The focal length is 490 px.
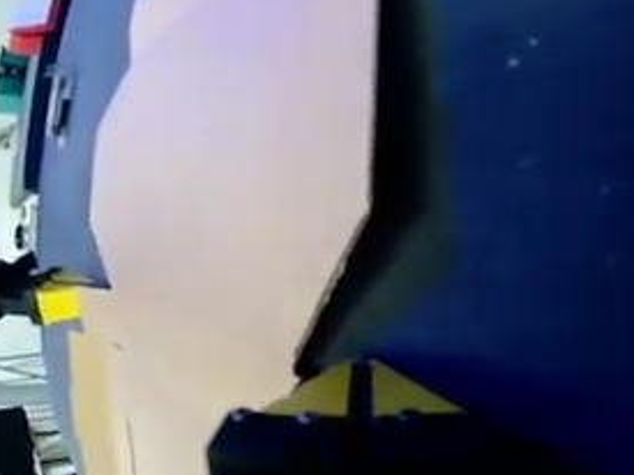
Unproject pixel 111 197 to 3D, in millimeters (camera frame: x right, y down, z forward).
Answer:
(-130, -23, 286)

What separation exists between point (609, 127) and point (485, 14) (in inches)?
1.44

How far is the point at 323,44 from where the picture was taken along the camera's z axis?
0.123 metres

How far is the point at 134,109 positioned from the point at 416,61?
203 millimetres

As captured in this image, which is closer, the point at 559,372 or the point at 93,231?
the point at 559,372

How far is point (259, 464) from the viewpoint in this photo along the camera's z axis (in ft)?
0.246

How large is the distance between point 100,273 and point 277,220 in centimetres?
23.2

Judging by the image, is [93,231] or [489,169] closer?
[489,169]

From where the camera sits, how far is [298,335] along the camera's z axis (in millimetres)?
131

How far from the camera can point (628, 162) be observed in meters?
0.066

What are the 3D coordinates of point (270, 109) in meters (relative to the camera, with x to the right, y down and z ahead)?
(-0.014, -0.038, 0.142)

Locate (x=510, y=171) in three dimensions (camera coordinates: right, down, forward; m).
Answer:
(0.036, -0.012, 0.085)

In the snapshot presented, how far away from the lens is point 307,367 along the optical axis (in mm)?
132

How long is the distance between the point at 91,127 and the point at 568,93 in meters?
0.392

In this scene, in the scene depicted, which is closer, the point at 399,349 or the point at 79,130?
the point at 399,349

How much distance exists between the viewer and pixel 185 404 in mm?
193

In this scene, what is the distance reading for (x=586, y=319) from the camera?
72 millimetres

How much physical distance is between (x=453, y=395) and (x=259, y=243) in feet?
0.246

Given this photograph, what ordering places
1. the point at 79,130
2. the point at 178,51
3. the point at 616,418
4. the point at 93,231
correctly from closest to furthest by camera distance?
the point at 616,418 < the point at 178,51 < the point at 93,231 < the point at 79,130

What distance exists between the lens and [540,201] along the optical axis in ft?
0.262

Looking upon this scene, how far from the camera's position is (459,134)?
93 mm

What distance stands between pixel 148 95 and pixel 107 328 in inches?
6.02

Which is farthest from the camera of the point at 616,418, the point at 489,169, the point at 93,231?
the point at 93,231
